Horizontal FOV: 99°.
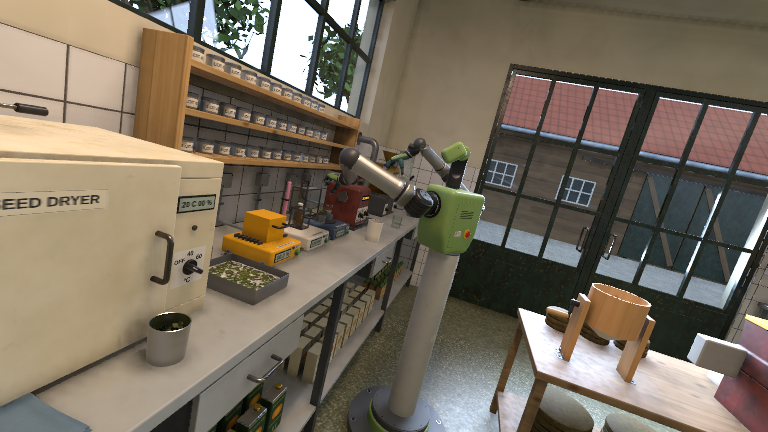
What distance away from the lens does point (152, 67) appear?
103.9 cm

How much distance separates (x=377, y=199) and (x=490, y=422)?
173.1cm

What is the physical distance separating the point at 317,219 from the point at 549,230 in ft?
8.736

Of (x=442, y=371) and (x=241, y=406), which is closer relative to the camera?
(x=241, y=406)

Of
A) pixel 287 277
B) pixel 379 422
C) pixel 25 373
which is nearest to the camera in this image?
pixel 25 373

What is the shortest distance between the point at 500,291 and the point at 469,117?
76.13 inches

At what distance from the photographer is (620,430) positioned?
162.5 centimetres

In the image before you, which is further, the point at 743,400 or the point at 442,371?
the point at 442,371

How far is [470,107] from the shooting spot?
3.531 m

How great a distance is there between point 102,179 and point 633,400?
182.9 centimetres

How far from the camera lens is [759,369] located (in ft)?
4.315

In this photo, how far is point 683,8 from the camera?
282.4 centimetres

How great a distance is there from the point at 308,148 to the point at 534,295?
2.849 m

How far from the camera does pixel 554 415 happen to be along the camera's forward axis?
1.620 metres

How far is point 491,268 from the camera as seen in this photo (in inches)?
144.10

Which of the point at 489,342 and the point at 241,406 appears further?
the point at 489,342

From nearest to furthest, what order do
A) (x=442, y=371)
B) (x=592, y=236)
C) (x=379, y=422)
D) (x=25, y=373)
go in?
1. (x=25, y=373)
2. (x=379, y=422)
3. (x=442, y=371)
4. (x=592, y=236)

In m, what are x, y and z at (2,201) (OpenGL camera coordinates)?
(-0.508, 0.019, -0.440)

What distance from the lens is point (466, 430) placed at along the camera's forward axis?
1899 mm

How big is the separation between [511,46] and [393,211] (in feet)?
6.826

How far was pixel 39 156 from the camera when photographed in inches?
18.91

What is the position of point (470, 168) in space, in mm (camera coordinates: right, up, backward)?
(941, 517, -3594)

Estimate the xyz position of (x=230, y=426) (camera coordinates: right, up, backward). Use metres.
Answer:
(-0.579, -0.794, -1.246)
